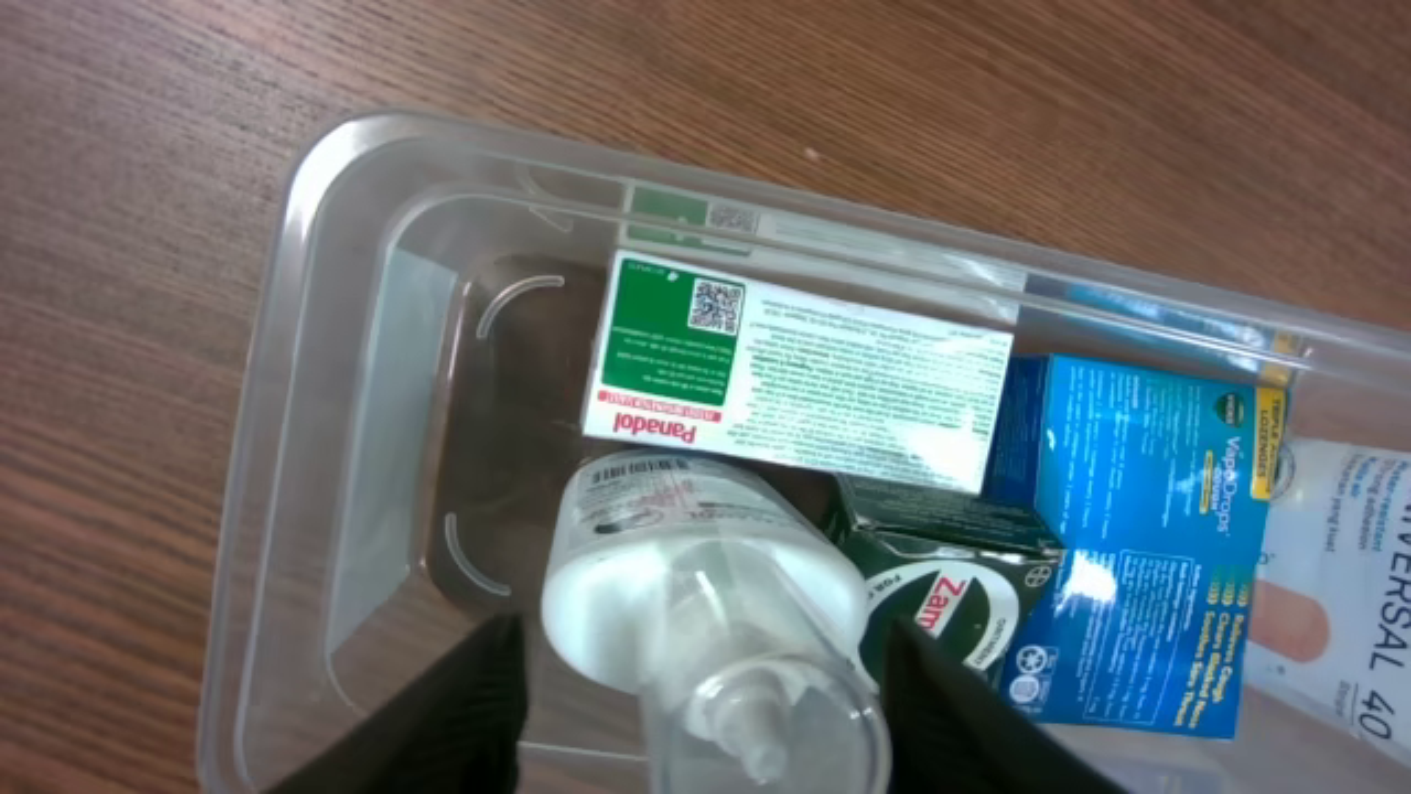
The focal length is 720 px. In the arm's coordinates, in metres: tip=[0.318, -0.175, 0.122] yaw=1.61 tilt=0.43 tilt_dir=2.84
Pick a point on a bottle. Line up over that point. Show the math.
Bottle: pixel (702, 594)
Where the gripper would land: (699, 651)
Gap right in the picture ≈ 0.003 m
Gap up in the picture ≈ 0.001 m
Picture right, in the arm's axes = (cos(yaw), sin(yaw)) = (cos(1.61), sin(1.61)) = (-0.039, 0.999)
Picture up, in the arm's axes = (-sin(yaw), cos(yaw)) = (-0.999, -0.039)
Move = gap right × picture right + gap up × picture up = 0.003 × (-0.039, 0.999) + 0.001 × (-0.999, -0.039) = (-0.001, 0.003) m
Target = tip + move = (0.318, -0.175) + (-0.001, 0.003) = (0.317, -0.172) m
Length of the move = √((-0.001)² + 0.003²) = 0.003 m
Lined up already (within 0.02 m)? 0.003 < 0.02, so yes
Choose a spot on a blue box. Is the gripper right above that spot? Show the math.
Blue box: pixel (1134, 453)
Where the gripper would land: (699, 651)
Gap right in the picture ≈ 0.141 m
Gap up in the picture ≈ 0.012 m
Picture right, in the arm's axes = (cos(yaw), sin(yaw)) = (cos(1.61), sin(1.61)) = (-0.039, 0.999)
Picture up, in the arm's axes = (-sin(yaw), cos(yaw)) = (-0.999, -0.039)
Move = gap right × picture right + gap up × picture up = 0.141 × (-0.039, 0.999) + 0.012 × (-0.999, -0.039) = (-0.017, 0.140) m
Target = tip + move = (0.318, -0.175) + (-0.017, 0.140) = (0.301, -0.035) m
Length of the move = √((-0.017)² + 0.140²) = 0.141 m
Lined up (within 0.02 m)? 0.141 ≥ 0.02, so no
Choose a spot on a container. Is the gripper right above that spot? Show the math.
Container: pixel (404, 283)
Where the gripper would land: (699, 651)
Gap right in the picture ≈ -0.058 m
Gap up in the picture ≈ 0.056 m
Picture right, in the arm's axes = (cos(yaw), sin(yaw)) = (cos(1.61), sin(1.61)) = (-0.039, 0.999)
Picture up, in the arm's axes = (-sin(yaw), cos(yaw)) = (-0.999, -0.039)
Move = gap right × picture right + gap up × picture up = -0.058 × (-0.039, 0.999) + 0.056 × (-0.999, -0.039) = (-0.054, -0.060) m
Target = tip + move = (0.318, -0.175) + (-0.054, -0.060) = (0.264, -0.235) m
Length of the move = √((-0.054)² + (-0.060)²) = 0.081 m
Lined up (within 0.02 m)? 0.081 ≥ 0.02, so no
